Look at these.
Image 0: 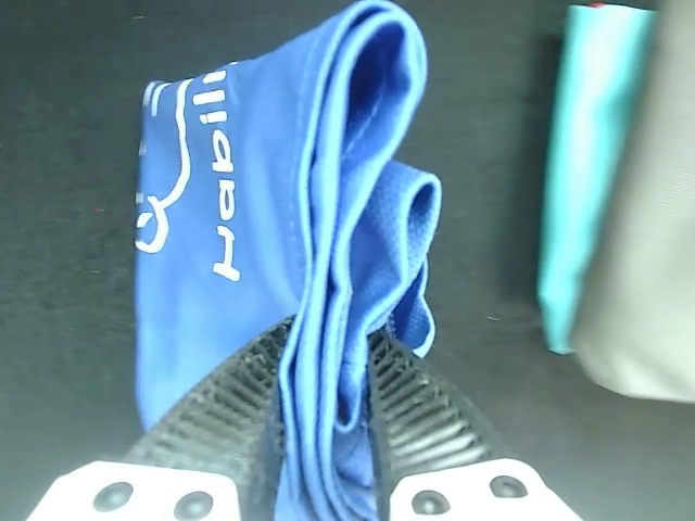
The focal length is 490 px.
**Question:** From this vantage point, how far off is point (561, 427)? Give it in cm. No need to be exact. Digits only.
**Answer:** 25

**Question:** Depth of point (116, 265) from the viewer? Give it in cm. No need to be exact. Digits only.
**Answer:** 25

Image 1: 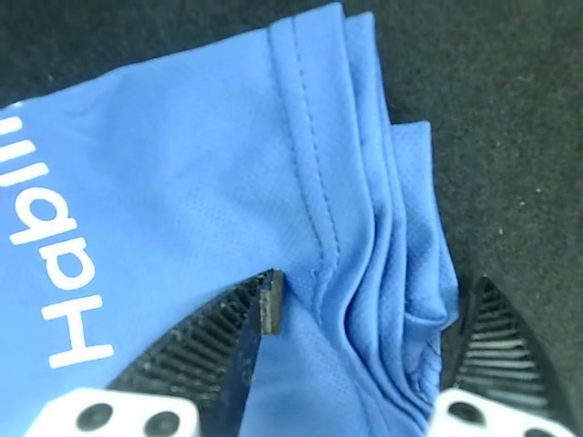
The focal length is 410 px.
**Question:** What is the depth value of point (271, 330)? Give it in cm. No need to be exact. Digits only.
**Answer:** 12

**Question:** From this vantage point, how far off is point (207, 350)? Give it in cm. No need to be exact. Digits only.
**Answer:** 9

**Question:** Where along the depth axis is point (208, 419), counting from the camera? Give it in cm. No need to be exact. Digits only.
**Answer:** 8

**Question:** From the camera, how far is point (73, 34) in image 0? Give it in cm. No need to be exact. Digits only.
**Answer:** 24

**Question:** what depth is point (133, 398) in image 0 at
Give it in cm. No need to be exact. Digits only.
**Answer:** 26

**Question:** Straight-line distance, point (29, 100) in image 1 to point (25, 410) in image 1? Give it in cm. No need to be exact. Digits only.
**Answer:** 10

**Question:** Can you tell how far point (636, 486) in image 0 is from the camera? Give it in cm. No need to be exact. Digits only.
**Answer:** 26

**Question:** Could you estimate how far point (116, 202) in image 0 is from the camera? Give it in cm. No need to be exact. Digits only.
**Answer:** 25

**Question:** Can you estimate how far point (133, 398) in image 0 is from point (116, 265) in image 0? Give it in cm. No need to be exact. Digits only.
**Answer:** 7

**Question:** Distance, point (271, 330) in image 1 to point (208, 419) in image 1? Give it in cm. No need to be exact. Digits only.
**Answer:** 4

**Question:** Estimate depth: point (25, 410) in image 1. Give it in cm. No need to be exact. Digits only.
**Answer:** 14

